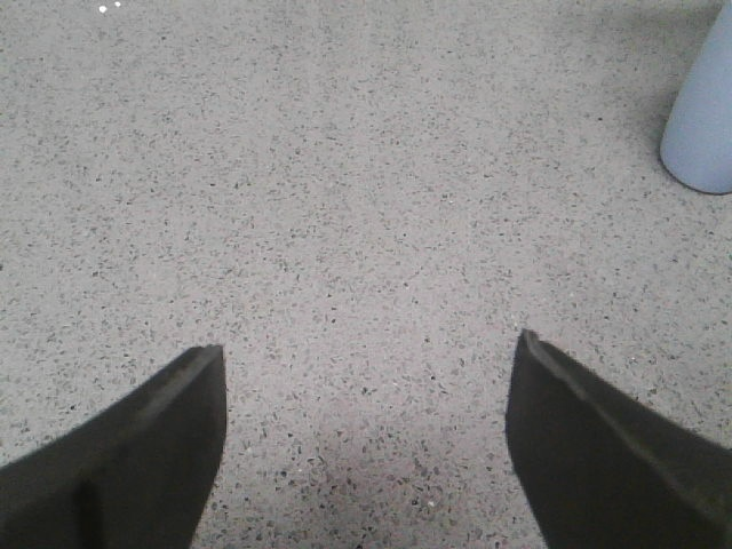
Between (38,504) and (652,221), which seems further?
(652,221)

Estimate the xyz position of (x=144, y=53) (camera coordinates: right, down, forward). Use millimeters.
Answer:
(-153, -135, 388)

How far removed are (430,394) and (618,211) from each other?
0.162 m

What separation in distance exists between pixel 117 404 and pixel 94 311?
0.216 meters

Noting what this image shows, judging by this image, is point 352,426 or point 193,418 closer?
point 193,418

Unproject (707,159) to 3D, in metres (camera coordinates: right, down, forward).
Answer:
(0.193, -0.051, 0.320)

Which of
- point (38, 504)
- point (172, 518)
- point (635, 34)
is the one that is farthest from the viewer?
point (635, 34)

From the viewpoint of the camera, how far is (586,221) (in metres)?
0.324

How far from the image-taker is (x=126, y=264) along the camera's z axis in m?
0.295

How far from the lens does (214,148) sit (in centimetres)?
34.3

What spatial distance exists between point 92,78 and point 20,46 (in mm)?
65

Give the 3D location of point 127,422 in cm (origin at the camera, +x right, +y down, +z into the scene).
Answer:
(-3.4, 2.5, 8.1)

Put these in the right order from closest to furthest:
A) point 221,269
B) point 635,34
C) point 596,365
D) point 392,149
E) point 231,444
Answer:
1. point 231,444
2. point 596,365
3. point 221,269
4. point 392,149
5. point 635,34

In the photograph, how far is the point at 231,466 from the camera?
0.794 ft

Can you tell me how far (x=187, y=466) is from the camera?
0.305 feet

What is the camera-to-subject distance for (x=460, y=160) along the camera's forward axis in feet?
1.137

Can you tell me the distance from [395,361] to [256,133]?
172 millimetres

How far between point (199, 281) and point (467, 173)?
0.168 meters

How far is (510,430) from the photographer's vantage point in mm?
111

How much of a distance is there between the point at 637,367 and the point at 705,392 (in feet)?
0.105

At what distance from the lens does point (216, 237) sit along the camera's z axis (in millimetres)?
307

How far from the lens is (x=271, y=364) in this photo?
10.55 inches

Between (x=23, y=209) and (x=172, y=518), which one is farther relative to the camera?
(x=23, y=209)
